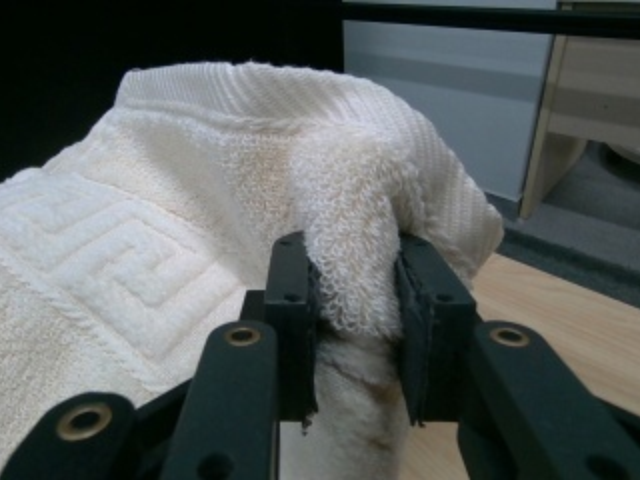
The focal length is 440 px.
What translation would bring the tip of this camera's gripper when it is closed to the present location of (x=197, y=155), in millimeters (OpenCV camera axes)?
(-43, -32, 16)

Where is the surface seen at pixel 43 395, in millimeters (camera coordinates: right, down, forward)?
(-60, 33, 92)

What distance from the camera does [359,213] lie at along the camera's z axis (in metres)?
0.09

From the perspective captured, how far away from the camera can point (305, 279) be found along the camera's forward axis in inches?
3.20

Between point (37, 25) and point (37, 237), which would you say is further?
point (37, 25)

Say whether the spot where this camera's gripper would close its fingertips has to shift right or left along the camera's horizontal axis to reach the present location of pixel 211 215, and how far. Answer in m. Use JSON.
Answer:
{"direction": "left", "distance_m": 0.038}

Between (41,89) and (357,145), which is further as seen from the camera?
(41,89)

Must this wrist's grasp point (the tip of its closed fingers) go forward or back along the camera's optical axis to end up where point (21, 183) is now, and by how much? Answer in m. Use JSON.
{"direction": "forward", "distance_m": 0.037}

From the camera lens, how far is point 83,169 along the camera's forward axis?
156 mm

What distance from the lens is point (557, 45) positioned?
1.15 meters

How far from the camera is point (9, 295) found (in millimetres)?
102

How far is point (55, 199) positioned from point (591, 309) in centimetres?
44.6

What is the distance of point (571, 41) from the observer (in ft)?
3.72

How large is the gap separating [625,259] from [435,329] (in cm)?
150.4

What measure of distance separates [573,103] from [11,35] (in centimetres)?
132.2

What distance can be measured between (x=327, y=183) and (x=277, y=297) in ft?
0.10

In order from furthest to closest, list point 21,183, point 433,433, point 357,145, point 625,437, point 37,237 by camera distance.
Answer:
point 433,433, point 21,183, point 37,237, point 357,145, point 625,437

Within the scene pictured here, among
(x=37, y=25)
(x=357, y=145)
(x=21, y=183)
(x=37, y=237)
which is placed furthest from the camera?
(x=37, y=25)

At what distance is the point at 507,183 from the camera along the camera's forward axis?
1438 millimetres

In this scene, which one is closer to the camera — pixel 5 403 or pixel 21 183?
pixel 5 403

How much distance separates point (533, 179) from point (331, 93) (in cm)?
145.9

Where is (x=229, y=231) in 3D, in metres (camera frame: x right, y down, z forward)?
(-0.025, -0.003, 0.121)

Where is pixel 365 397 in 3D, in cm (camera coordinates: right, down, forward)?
(0.9, 3.0, 8.5)

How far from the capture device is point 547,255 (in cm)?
135.4

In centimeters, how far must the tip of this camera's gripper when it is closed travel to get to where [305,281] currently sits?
3.4

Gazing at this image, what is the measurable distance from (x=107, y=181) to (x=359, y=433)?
11.9cm

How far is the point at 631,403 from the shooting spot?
33.6 cm
